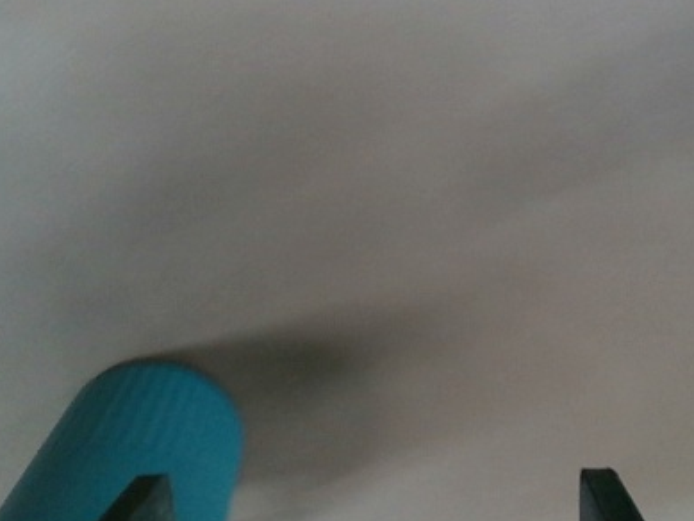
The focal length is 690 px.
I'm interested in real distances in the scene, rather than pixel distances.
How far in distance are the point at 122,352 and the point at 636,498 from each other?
0.250 m

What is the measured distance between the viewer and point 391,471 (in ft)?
1.076

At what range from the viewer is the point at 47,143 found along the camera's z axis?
26.5cm

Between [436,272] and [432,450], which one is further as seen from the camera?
[432,450]

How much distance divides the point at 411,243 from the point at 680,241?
0.367 ft

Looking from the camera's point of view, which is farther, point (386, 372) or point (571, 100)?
point (386, 372)

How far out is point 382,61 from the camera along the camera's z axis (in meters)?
0.247

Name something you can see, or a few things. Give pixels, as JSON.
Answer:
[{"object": "cup", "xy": [118, 486]}]

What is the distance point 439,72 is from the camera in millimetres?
247

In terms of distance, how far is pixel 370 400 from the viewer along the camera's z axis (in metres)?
0.310

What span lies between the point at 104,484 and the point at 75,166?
0.115 meters

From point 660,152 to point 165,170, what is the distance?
0.626ft

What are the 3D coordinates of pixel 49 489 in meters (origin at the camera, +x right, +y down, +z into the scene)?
(-0.094, 0.072, 0.232)

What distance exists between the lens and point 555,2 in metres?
0.234

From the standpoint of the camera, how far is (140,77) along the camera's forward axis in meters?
0.253

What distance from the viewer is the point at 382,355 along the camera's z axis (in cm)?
30.0

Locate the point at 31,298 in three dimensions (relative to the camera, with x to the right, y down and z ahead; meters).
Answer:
(-0.126, 0.015, 0.294)

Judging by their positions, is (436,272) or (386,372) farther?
(386,372)
